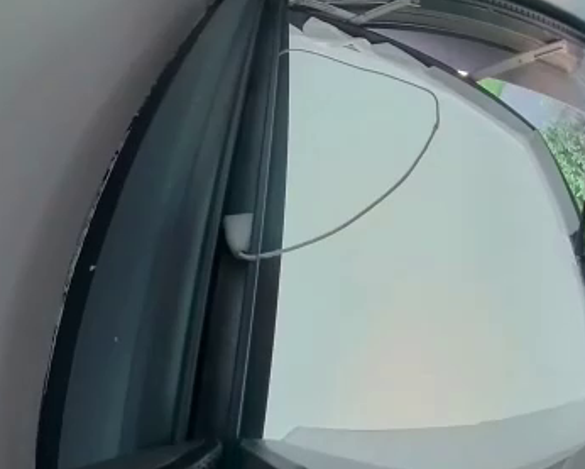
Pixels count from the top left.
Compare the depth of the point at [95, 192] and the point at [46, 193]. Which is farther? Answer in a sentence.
Out of the point at [95, 192] and the point at [46, 193], the one further from the camera is the point at [95, 192].
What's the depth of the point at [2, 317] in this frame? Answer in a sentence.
The z-distance from the camera to the point at [2, 317] is 86 mm.
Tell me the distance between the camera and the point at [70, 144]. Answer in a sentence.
Along the camera's viewing axis, the point at [70, 144] is 157 mm out.
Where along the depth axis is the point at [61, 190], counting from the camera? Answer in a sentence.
The camera is separated from the point at [61, 190] by 147 mm.
